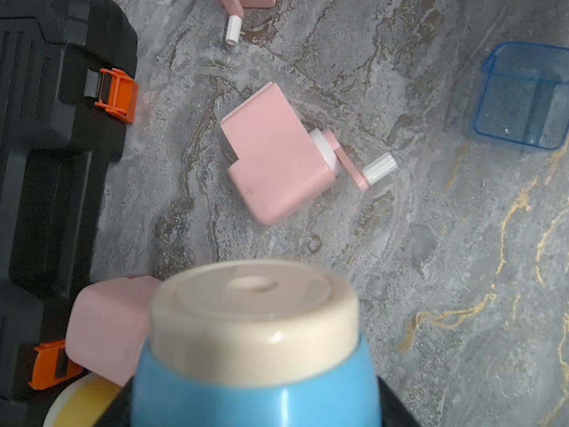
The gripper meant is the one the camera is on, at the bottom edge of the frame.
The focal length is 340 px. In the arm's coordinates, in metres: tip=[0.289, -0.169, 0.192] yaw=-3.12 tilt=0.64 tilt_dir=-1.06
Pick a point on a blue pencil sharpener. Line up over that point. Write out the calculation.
Blue pencil sharpener: at (255, 417)
Spot straight below the gripper: (260, 397)
Gap right in the image ≈ 0.011 m
Gap up in the image ≈ 0.013 m (measured in the arm's xy plane; from this camera angle, the point appears below the landing spot)
Image right, in the arm's axes = (cos(yaw), sin(yaw)) = (cos(-3.12), sin(-3.12)) = (-1.000, -0.022)
Image up, in the arm's axes = (-sin(yaw), cos(yaw)) = (0.022, -1.000)
Move = gap right · image right + gap up · image up = 0.011 · (-1.000, -0.022) + 0.013 · (0.022, -1.000) = (-0.011, -0.013) m
Target = tip + move = (0.289, -0.169) + (-0.011, -0.013) = (0.278, -0.182) m
Distance to move = √((-0.011)² + (-0.013)²) = 0.017 m
Lined up already (within 0.02 m)? 0.017 < 0.02, so yes
